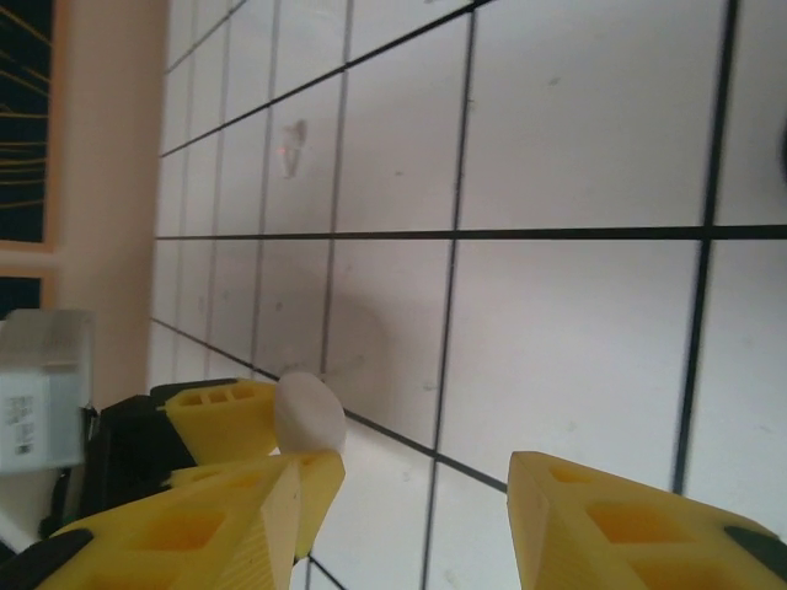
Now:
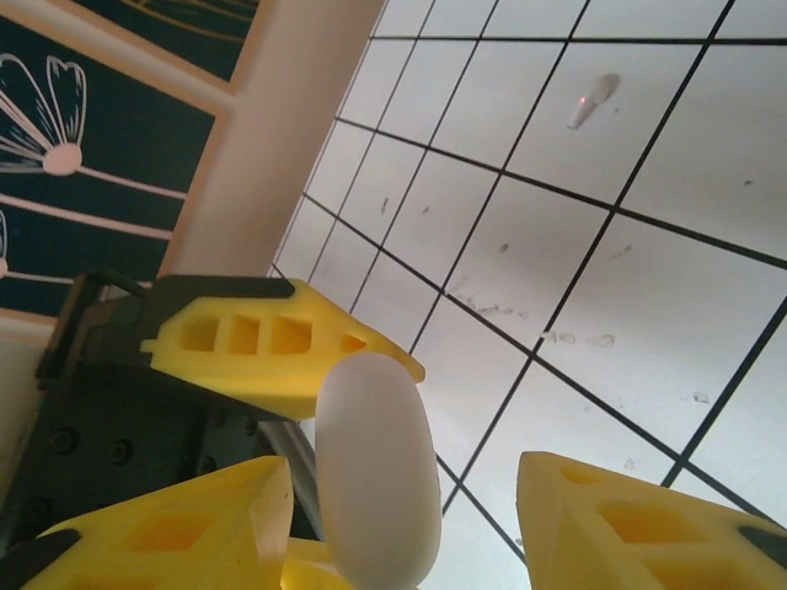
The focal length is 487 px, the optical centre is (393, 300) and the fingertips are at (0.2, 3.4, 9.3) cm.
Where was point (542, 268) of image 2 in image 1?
[305, 314]
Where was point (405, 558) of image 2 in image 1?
out of view
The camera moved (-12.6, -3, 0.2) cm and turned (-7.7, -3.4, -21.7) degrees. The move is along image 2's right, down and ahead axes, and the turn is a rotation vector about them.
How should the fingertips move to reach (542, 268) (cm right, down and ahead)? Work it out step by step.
Same point in image 1: (305, 314)
Lens distortion: small
Without the rotation = (305, 314) rotated by (7.7, 3.4, 21.7) degrees = (347, 222)
Shift in x = 347 − 542 = -195 px
Pixels from centre = 347 − 393 = -46 px
Depth = (focal length × move right − pixels from centre × move ahead) / shift = (487 × (-12.6) − (-46) × 0.2) / (-195) = (-6136.2 − (-9.2)) / (-195) = -6127 / (-195) = 31.4 cm
Right of the camera = (x − centre x) × depth / focal length = (542 − 393) × 31.4 / 487 = 9.6 cm
Down from the camera = (y − centre y) × depth / focal length = (268 − 300) × 31.4 / 487 = -2.1 cm
From the fingertips = (right, down, depth) − fingertips = (9.6, -2.1, 31.4) − (0.2, 3.4, 9.3) = (9.4, -5.5, 22.1) cm
Between the fingers? no
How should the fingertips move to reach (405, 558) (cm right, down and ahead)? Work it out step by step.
Same point in image 1: out of view, so can't triangulate
Depth ≈ 8.7 cm
Right of the camera = (x − centre x) × depth / focal length = (405 − 393) × 8.7 / 487 = 0.2 cm
Down from the camera = (y − centre y) × depth / focal length = (558 − 300) × 8.7 / 487 = 4.6 cm
From the fingertips = (right, down, depth) − fingertips = (0.2, 4.6, 8.7) − (0.2, 3.4, 9.3) = (0.0, 1.2, -0.6) cm
Between the fingers? yes
